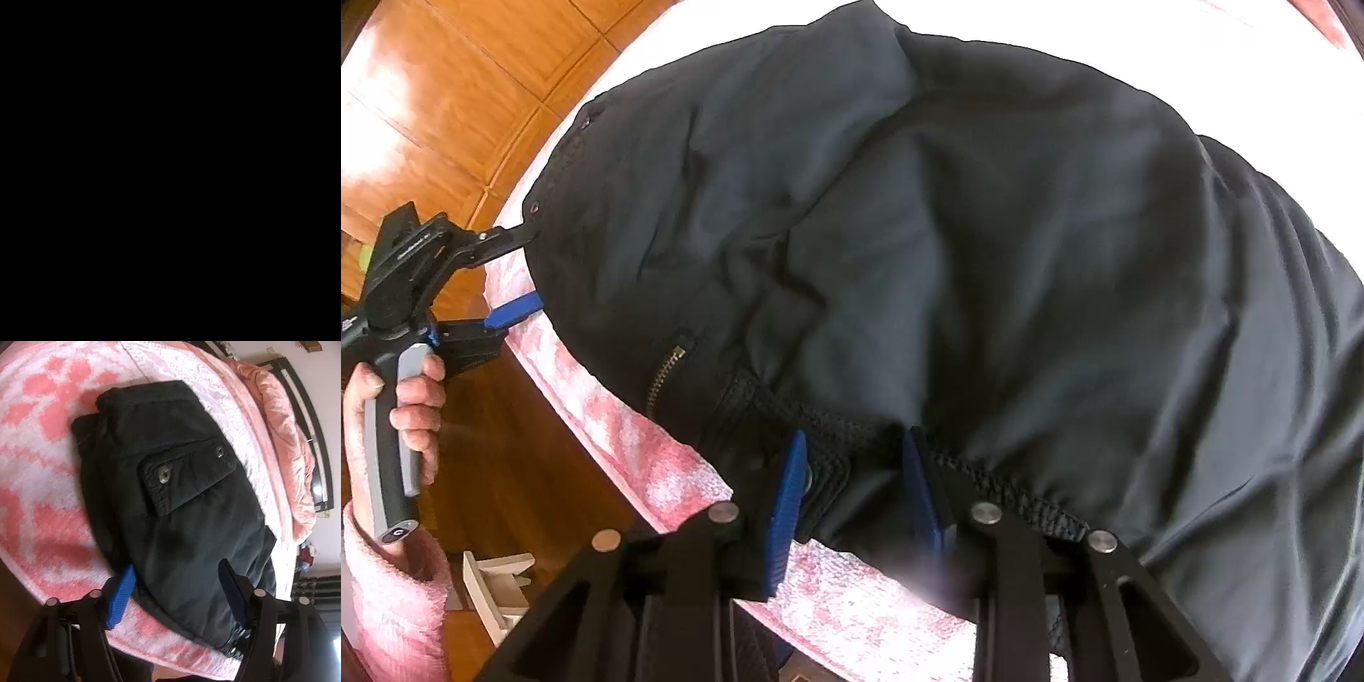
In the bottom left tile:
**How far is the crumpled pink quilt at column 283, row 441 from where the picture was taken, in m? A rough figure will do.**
Roughly 0.71m

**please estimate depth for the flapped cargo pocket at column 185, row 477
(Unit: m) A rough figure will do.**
Roughly 0.12m

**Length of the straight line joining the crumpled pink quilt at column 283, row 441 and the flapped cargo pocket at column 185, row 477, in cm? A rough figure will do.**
Roughly 96cm

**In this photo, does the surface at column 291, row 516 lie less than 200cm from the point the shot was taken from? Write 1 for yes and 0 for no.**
1

